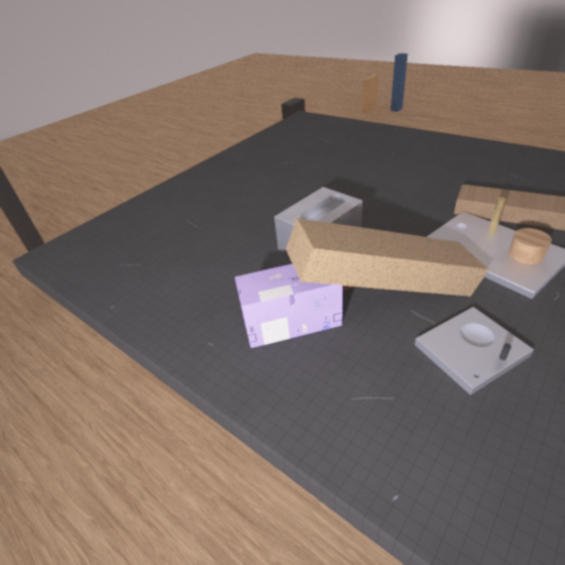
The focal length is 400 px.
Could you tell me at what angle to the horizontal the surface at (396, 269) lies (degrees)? 90°
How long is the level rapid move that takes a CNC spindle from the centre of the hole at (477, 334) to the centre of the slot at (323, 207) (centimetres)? 24.1 cm
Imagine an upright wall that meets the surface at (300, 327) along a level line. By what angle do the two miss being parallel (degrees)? 0°
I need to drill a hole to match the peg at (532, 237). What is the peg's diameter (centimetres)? 3.9 cm
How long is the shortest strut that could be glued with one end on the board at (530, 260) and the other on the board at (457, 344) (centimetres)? 6.6 cm
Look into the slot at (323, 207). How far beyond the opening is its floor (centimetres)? 1.2 cm
